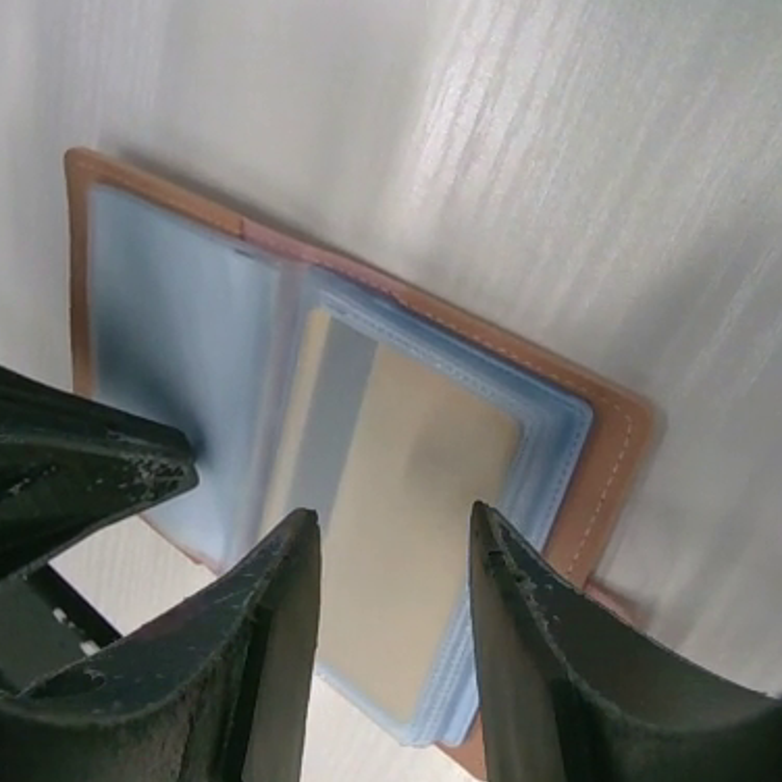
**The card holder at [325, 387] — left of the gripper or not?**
yes

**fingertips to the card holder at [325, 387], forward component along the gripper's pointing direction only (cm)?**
The card holder at [325, 387] is 3.9 centimetres ahead.

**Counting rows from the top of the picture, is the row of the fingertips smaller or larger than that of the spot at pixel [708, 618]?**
The row number is smaller for the fingertips.

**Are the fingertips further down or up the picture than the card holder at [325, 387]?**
In the picture, the fingertips appear further down.

